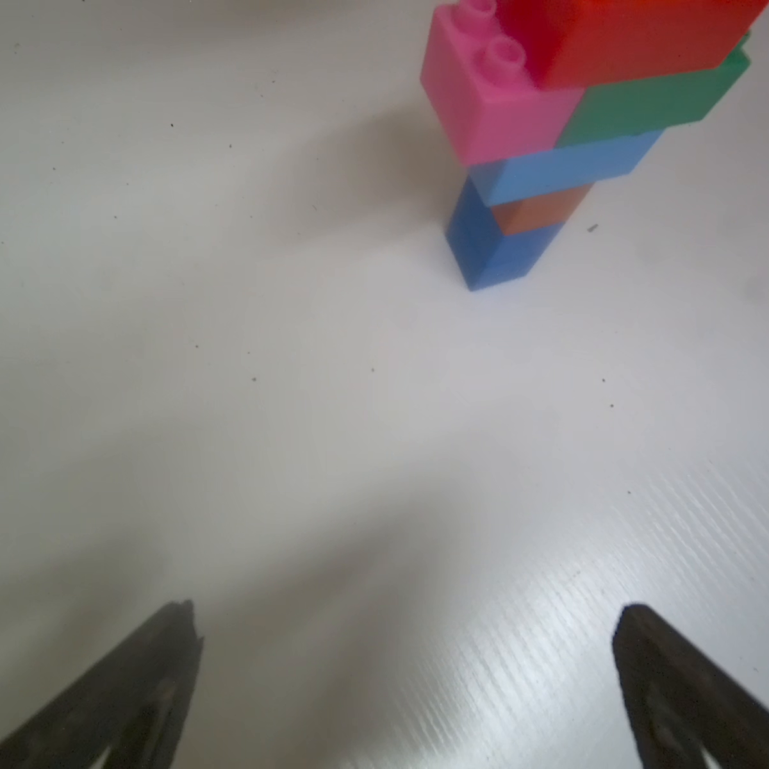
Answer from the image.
planar end effector move to the orange brick (cm; count right and up as positive): +5.2, +7.0
axial distance tip to the blue block seen at (509, 180) (cm): 8.1
planar end effector move to the blue block seen at (509, 180) (cm; use signs: + is right and up): +3.1, +8.0
remaining stroke from the fingertips to the orange brick (cm): 10.5
